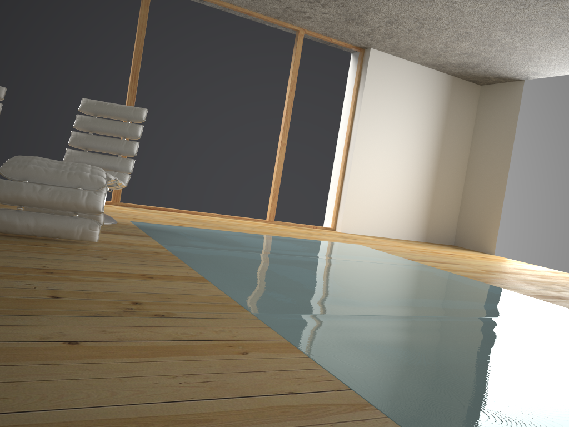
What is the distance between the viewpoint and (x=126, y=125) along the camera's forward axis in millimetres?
4142

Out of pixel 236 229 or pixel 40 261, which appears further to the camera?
pixel 236 229

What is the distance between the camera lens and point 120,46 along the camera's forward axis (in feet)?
16.9

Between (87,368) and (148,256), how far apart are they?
1.56 m

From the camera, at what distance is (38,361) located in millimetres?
1186

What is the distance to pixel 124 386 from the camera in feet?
3.70

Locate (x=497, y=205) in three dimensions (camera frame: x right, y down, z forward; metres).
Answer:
(2.98, 0.09, 6.91)

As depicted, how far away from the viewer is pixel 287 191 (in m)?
6.25

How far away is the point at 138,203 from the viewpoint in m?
5.41

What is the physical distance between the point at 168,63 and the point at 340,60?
7.44 feet

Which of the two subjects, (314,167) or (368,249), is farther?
(314,167)

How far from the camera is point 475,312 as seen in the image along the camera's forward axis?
8.65ft

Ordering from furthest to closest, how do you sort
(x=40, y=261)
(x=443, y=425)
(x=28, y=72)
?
(x=28, y=72), (x=40, y=261), (x=443, y=425)

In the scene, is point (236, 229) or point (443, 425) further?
point (236, 229)

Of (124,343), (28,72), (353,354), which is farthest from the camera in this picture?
(28,72)

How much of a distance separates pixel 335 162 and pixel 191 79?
2.17 m

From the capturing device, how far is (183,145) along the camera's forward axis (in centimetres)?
558

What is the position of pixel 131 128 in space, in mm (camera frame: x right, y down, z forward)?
(-1287, -588, 4140)

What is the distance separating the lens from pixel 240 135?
588cm

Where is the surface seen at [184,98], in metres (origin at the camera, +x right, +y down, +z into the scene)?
(-1.12, -1.12, 5.53)

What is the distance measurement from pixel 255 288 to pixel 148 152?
3469 millimetres

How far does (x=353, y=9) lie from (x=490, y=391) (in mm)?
4524

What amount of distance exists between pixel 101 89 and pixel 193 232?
6.83 ft
